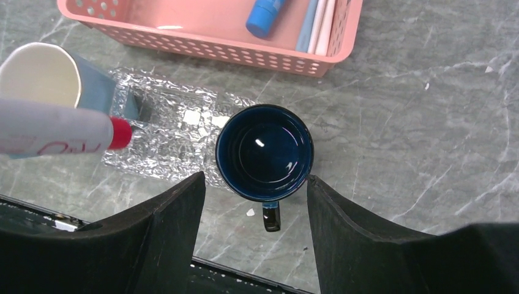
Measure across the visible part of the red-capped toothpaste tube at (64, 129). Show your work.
Actual size: about 2.9 cm
Edges: (61, 153), (67, 107)
Apparent size = sqrt((67 - 61)^2 + (153 - 107)^2) = 46 px
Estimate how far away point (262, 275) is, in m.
0.33
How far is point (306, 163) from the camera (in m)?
0.24
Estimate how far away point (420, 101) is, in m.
0.32
